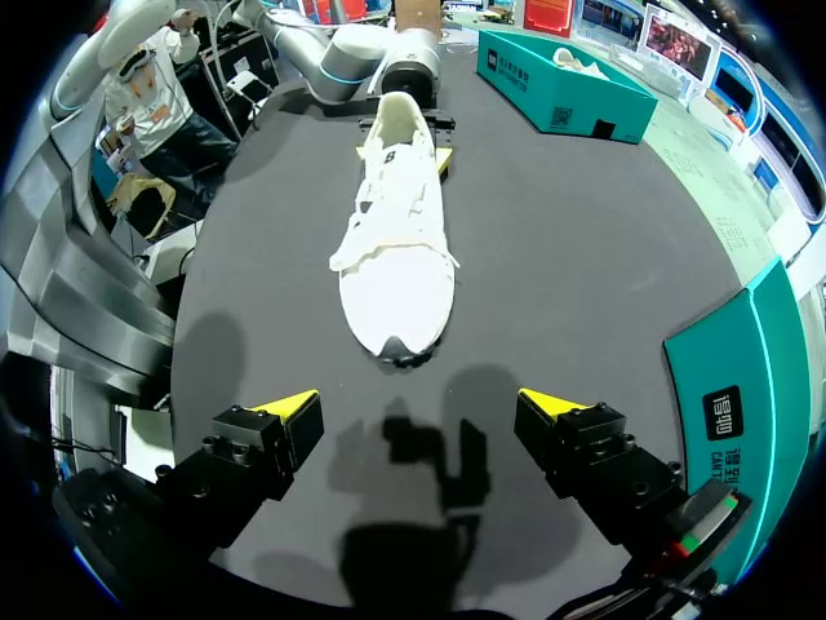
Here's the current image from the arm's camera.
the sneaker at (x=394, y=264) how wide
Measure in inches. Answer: The sneaker at (x=394, y=264): about 3.5 in.
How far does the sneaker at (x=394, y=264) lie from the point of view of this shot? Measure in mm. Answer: It's about 213 mm away.
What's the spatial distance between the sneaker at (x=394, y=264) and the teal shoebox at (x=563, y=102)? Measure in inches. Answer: Somewhere around 16.8 in.
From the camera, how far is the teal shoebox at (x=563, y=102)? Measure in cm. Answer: Its depth is about 33.4 cm.
